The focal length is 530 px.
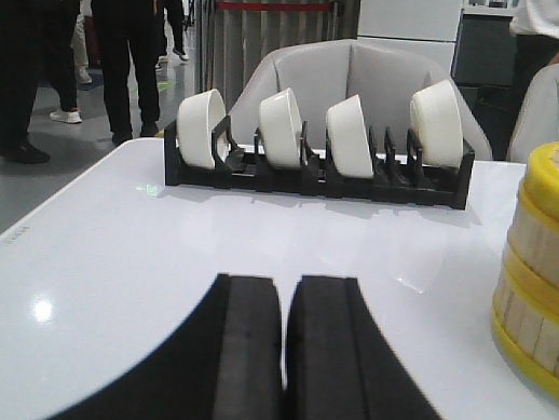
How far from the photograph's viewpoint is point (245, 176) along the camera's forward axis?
0.716 meters

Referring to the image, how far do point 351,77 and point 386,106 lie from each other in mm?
95

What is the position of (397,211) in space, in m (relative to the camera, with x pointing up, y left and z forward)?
(-0.001, -0.154, 0.686)

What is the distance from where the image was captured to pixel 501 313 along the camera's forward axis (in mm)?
433

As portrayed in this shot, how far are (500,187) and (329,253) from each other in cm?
35.6

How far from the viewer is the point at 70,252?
0.545 m

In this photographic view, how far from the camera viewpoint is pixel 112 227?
1.982 feet

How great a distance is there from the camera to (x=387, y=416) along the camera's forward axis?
74 mm

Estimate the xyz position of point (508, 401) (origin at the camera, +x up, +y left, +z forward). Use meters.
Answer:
(-0.134, -0.161, 0.377)

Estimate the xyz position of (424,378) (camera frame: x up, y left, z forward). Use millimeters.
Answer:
(-124, -107, 395)

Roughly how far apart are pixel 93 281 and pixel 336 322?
442 mm

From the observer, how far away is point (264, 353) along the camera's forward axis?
0.289 feet

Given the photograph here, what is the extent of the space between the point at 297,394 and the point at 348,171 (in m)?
0.631

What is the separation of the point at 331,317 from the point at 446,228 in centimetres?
57.8

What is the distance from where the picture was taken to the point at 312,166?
2.390ft

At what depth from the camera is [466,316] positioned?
471 mm

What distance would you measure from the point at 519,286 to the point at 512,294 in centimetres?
1.5

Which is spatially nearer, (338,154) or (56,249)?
(56,249)

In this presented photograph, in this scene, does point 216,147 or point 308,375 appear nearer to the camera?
point 308,375

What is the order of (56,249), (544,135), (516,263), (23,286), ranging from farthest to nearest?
(544,135) > (56,249) > (23,286) > (516,263)

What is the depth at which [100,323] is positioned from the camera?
17.30 inches

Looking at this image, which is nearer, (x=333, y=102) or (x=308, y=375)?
(x=308, y=375)

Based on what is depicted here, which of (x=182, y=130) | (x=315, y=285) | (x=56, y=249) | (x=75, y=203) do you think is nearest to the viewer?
(x=315, y=285)
